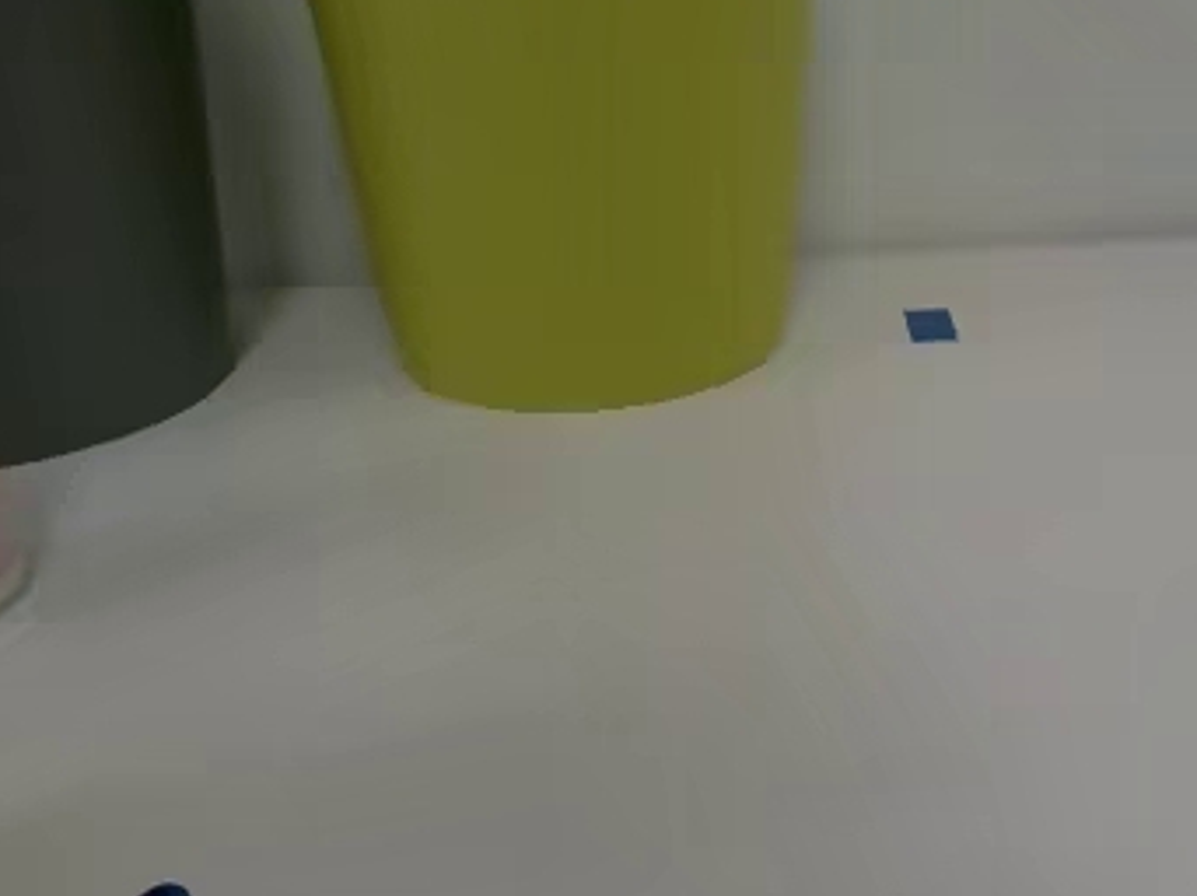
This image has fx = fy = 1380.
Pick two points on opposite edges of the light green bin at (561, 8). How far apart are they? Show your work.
Physical span ≈ 16.6 cm
Opposite edges: (327, 53), (807, 36)
Span in the image = sqrt((807 - 327)^2 + (53 - 36)^2) = 480 px
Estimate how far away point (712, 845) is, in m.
0.29
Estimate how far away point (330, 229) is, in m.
0.65
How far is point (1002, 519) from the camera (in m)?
0.41
